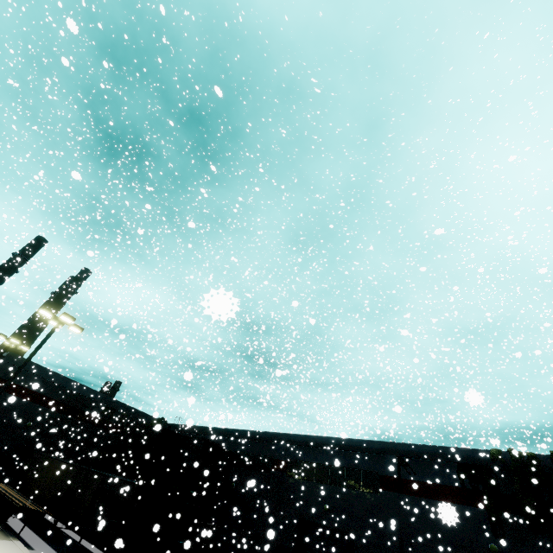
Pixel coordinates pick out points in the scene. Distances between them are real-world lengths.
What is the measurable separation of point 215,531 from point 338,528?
10090 mm

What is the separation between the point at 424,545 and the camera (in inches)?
733

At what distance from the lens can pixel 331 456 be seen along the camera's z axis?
2556cm

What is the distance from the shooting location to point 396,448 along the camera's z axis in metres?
22.9

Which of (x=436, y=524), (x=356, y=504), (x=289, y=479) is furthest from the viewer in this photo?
(x=289, y=479)

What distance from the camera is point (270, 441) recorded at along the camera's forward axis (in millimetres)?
29812

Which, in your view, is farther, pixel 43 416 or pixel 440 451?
pixel 43 416

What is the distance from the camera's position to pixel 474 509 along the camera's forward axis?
1836 cm

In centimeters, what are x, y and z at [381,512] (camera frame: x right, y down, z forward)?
(796, 1792, 2097)

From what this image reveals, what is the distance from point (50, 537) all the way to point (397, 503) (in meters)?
24.3

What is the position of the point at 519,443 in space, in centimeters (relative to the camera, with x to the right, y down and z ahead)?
(1030, 708, 1170)

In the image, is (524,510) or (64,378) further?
(64,378)

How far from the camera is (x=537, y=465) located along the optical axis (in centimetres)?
1786

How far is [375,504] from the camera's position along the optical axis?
21516 mm

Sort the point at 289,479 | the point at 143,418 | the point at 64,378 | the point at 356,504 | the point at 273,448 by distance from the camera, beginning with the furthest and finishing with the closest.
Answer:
the point at 143,418, the point at 64,378, the point at 273,448, the point at 289,479, the point at 356,504

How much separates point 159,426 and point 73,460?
35346 millimetres

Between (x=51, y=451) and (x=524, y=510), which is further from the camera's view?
(x=51, y=451)

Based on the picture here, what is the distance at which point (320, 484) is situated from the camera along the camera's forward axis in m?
24.6

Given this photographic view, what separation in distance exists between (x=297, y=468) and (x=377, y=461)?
7.90 m

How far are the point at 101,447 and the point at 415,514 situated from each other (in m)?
35.1

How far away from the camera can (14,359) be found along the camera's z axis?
1177 inches

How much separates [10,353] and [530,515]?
46.4 m

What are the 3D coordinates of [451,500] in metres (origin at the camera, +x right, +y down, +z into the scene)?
(12.18, 15.61, 19.25)
